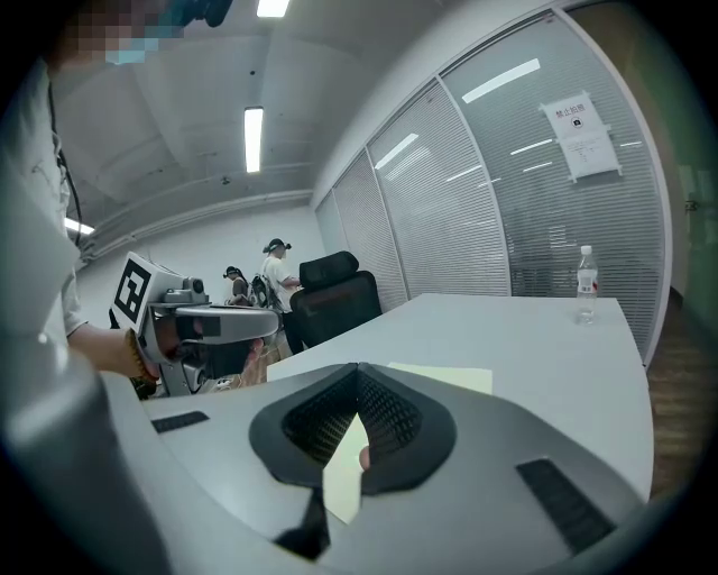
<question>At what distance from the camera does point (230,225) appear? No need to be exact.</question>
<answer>~2.8 meters.</answer>
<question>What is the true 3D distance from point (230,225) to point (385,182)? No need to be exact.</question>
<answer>~3.1 meters.</answer>
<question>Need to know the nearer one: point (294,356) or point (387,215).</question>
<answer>Point (294,356).</answer>
